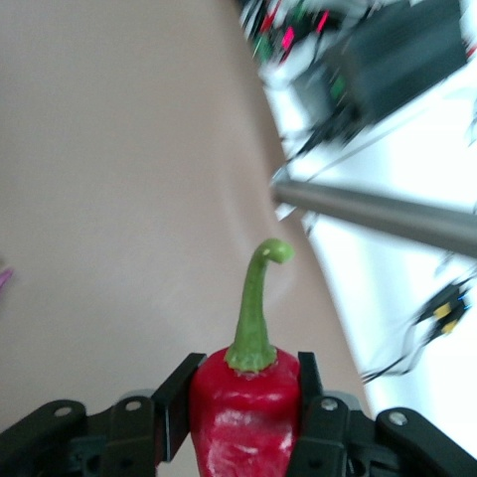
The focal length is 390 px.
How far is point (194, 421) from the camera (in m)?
0.131
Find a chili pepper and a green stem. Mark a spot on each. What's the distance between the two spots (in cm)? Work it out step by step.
Chili pepper: pixel (244, 395), depth ~ 12.2 cm
Green stem: pixel (251, 353), depth ~ 13.0 cm
Difference across the image ~ 1.1 cm
Depth difference = 13.0 - 12.2 = 0.8 cm
Distance = sqrt(difference across the image**2 + depth difference**2) = sqrt(1.1**2 + 0.8**2) = 1.4 cm
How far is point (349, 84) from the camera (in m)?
0.523
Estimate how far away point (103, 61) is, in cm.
43.0
